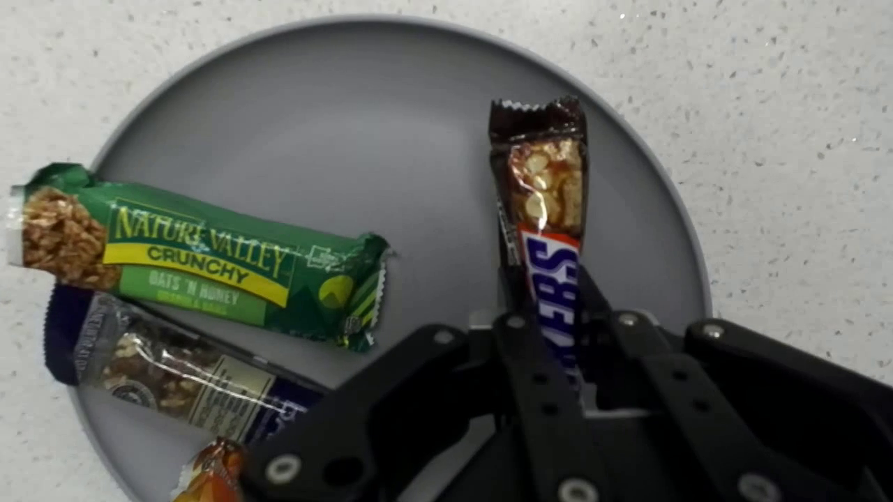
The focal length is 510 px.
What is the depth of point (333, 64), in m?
0.186
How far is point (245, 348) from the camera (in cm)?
22.2
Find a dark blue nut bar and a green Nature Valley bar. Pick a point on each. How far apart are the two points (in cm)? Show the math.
Dark blue nut bar: at (189, 380), depth ≈ 20.4 cm
Green Nature Valley bar: at (208, 258), depth ≈ 18.2 cm
Gap across the image ≈ 5.3 cm
Depth gap = 20.4 - 18.2 = 2.2 cm
Distance = √(gap across the image² + depth gap²) = √(5.3² + 2.2²) = 5.7 cm
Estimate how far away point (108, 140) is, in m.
0.186
